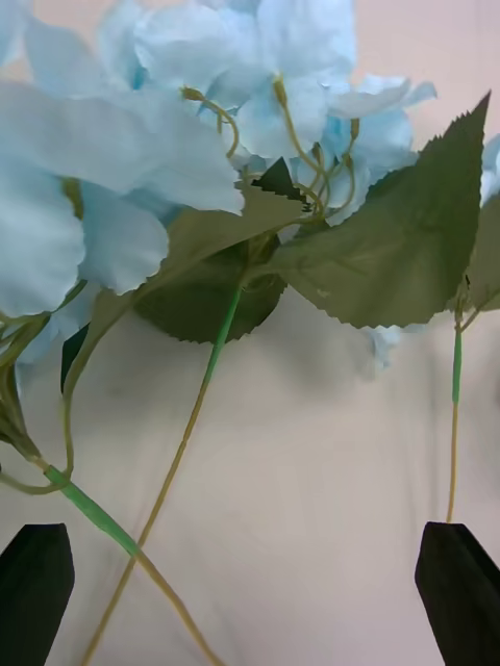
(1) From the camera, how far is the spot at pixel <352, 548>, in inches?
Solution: 9.8 inches.
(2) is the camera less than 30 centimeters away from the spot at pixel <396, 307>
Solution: Yes.
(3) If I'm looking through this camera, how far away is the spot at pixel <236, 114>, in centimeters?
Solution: 15.8 centimeters.
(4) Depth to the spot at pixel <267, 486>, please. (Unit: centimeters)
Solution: That's 22.4 centimeters.
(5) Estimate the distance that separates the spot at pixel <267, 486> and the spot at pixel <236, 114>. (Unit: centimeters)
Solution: That's roughly 18.3 centimeters.
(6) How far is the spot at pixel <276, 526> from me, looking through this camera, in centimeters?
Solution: It's roughly 22.5 centimeters from the lens.
